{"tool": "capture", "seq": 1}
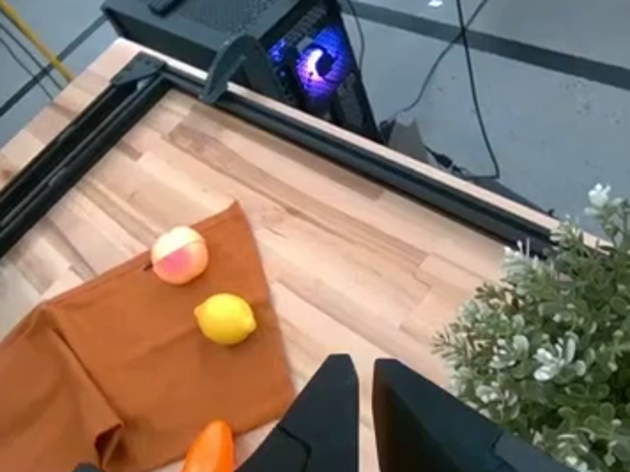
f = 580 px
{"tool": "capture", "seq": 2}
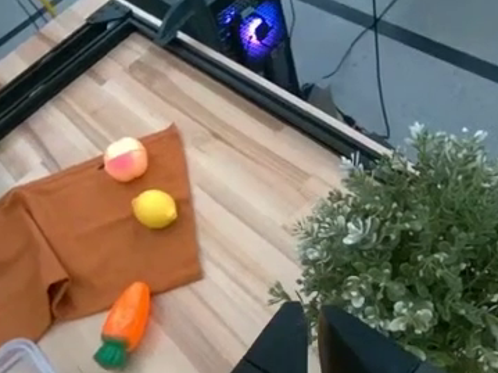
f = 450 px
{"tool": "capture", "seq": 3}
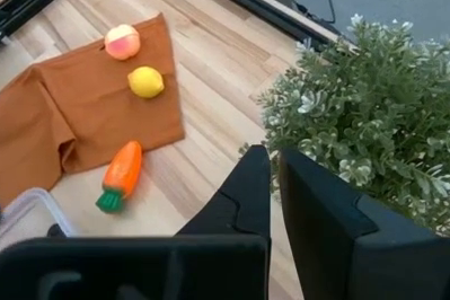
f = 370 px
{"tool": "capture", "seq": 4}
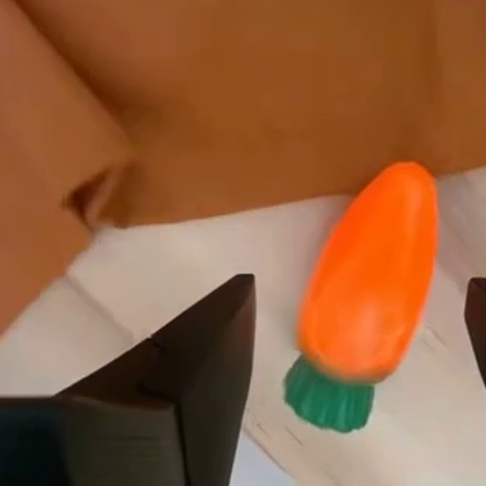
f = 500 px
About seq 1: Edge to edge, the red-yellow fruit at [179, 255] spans 52 mm.
